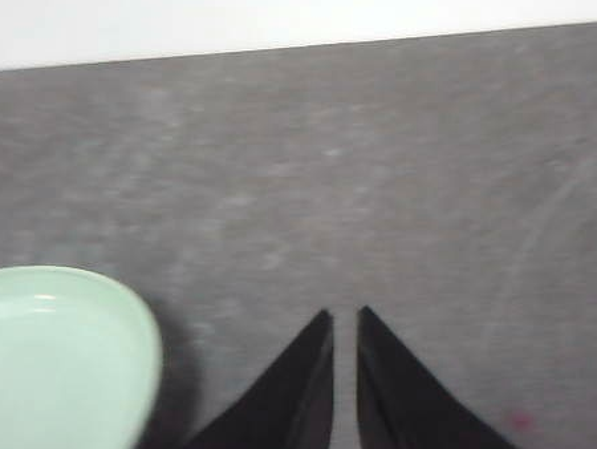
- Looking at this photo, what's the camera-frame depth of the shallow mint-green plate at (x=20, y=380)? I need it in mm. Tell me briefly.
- Around 311 millimetres.
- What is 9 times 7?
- 9 times 7 is 63.
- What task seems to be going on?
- The gripper seems to be positioned over a tabletop, but it's not clear what task it is doing.
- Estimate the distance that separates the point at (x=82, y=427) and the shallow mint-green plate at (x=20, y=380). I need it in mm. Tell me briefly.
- Somewhere around 52 millimetres.
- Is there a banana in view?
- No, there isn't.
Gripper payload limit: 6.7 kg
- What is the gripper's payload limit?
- 6.7 kg
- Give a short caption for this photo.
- Gripper over a grey tabletop
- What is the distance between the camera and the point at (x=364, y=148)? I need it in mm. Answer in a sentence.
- It's about 469 millimetres away.
